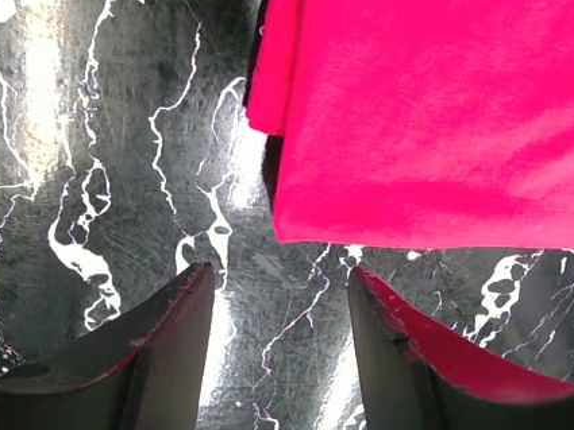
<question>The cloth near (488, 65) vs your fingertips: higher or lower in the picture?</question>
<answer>Higher</answer>
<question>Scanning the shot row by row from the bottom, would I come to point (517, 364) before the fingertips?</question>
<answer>Yes</answer>
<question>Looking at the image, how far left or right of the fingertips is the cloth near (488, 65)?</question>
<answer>Right 7.5 cm</answer>
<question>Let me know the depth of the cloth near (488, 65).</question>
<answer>19.2 cm</answer>
